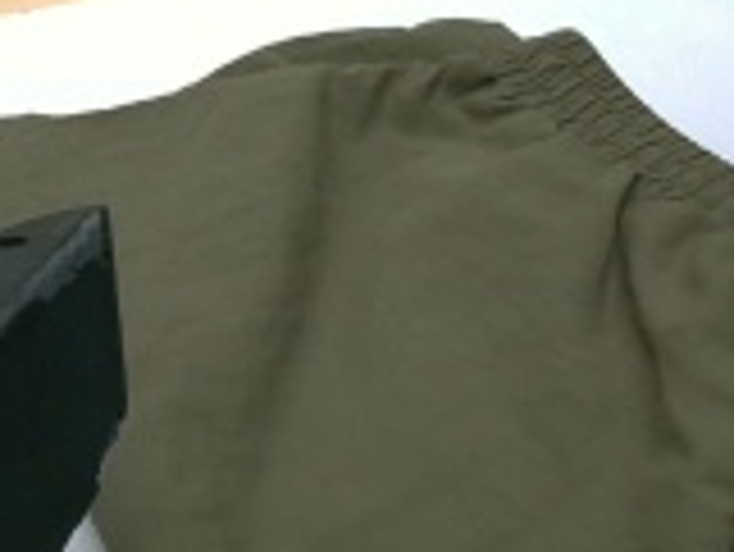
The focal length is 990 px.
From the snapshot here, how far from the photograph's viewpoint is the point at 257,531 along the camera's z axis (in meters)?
0.245

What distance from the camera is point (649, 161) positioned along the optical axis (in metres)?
0.374

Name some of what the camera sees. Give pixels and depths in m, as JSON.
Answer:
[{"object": "shorts", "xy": [490, 394], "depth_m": 0.291}]

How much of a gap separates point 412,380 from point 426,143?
125mm

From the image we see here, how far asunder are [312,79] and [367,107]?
2.6 centimetres

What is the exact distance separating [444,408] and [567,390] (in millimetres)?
37

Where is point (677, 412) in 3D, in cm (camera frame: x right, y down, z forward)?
(8.5, 3.7, 27.0)

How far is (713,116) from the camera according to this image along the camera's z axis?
458 mm

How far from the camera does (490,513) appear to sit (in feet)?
0.858

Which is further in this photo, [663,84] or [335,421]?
[663,84]

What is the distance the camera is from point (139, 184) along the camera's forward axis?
12.88 inches

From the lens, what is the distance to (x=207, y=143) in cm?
34.4

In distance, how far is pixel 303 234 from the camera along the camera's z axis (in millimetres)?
325

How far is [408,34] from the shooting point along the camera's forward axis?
16.71 inches

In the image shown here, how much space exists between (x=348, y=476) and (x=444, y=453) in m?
0.028

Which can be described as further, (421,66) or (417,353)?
(421,66)

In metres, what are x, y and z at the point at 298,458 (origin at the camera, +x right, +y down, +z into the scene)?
(-0.017, 0.048, 0.268)

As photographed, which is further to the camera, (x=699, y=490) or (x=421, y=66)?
(x=421, y=66)
